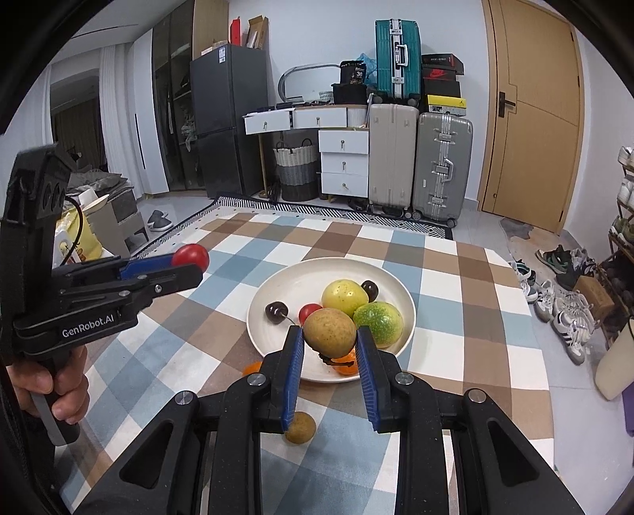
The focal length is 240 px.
Q1. Estimate how far from the lens the spot at [308, 195] is.
A1. 201.8 cm.

Q2. Camera distance of the spot at [322, 248]?
A2. 45.8 cm.

Q3. Okay, the spot at [424, 175] versus the spot at [196, 316]: which one's closer to the camera?
A3. The spot at [196, 316].

Q4. which is deeper the spot at [497, 186] or the spot at [465, 271]
A4. The spot at [497, 186].

Q5. what depth is the spot at [174, 348] at
A5. 27.0 cm.

Q6. Give the 3D distance separating the spot at [174, 348] and the spot at [424, 175].
A6. 166.2 cm.

Q7. So how far is the spot at [322, 248] from the spot at [497, 186]?
A7. 211.7 cm.

